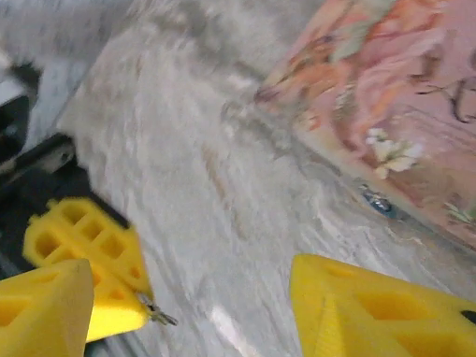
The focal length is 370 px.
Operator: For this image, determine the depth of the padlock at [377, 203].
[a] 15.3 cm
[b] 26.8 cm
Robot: b
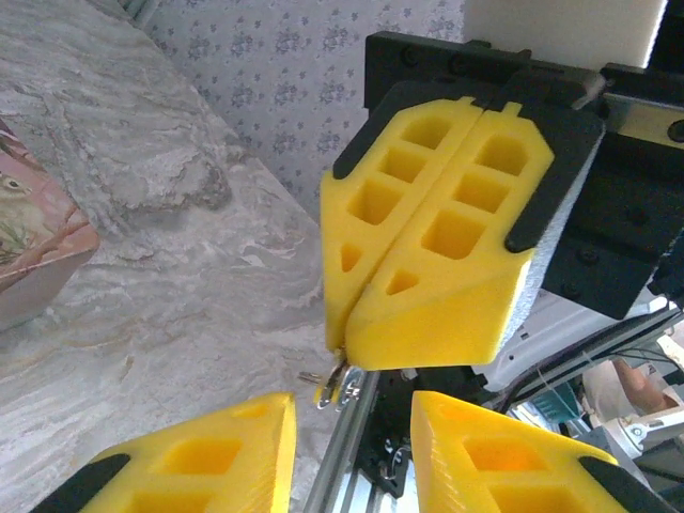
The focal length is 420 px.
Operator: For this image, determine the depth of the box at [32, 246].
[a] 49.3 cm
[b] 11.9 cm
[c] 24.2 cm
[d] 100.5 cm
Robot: c
